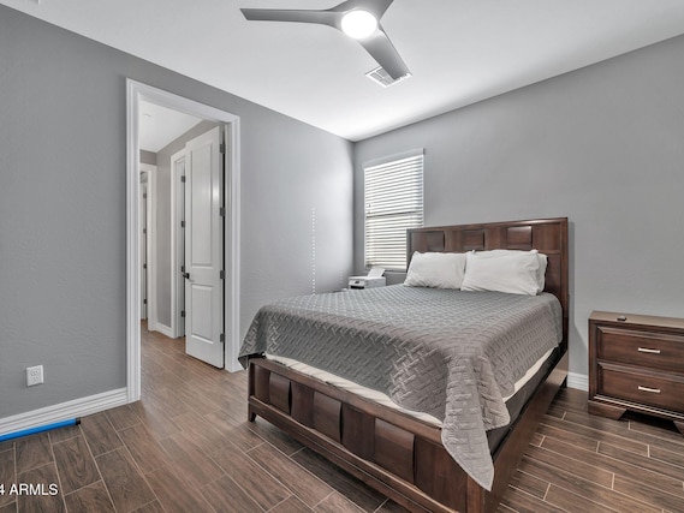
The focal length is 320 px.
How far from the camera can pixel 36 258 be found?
226 cm

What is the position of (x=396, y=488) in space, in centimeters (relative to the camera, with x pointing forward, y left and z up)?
(142, -24, -103)

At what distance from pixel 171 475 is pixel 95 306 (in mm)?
1422

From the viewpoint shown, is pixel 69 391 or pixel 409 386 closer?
pixel 409 386

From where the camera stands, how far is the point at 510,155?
3.14m

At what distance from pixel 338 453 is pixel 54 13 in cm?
329

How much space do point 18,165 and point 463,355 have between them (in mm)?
2917

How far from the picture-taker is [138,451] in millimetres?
1964

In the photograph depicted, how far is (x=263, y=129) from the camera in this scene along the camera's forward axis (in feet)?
11.7

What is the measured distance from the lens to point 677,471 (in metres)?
1.64

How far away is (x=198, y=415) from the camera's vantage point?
2.39 metres

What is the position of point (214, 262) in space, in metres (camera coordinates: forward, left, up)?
(3.41, 1.32, -0.06)

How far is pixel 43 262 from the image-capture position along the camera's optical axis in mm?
2279

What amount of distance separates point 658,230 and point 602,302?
68 centimetres

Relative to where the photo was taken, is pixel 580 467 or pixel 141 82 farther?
pixel 141 82

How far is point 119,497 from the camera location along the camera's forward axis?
1584mm

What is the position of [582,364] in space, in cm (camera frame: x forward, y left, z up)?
(271, -210, -94)

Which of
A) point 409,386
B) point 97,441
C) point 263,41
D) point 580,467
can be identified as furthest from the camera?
point 263,41

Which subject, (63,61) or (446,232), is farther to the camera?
(446,232)

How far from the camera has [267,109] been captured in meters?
3.58

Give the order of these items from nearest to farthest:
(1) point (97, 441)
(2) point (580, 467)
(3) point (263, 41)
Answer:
(2) point (580, 467)
(1) point (97, 441)
(3) point (263, 41)

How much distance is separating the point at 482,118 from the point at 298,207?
7.44 feet

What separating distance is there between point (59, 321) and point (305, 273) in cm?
230
